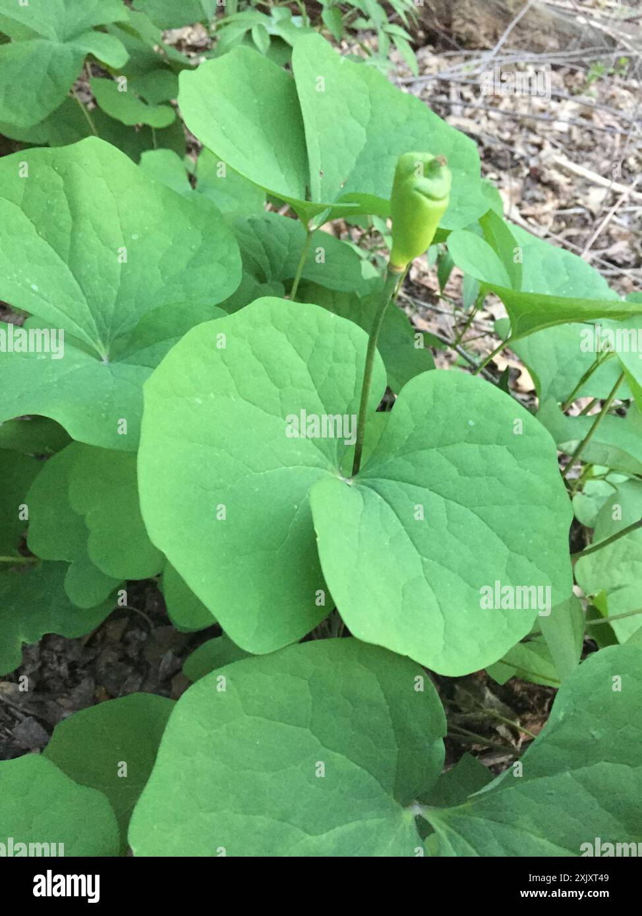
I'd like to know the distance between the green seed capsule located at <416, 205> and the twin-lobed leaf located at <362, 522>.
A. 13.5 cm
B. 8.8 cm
B.
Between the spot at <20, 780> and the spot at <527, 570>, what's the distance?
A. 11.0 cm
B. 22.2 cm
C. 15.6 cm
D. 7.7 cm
C.
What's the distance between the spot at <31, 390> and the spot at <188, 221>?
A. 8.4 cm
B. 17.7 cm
A.
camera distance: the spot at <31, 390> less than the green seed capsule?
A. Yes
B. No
B.
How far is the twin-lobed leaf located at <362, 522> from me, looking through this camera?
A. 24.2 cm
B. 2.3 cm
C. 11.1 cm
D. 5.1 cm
A.
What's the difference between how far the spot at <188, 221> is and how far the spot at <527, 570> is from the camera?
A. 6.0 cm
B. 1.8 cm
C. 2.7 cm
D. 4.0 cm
A.
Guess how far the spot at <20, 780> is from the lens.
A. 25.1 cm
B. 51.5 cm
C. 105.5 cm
A.
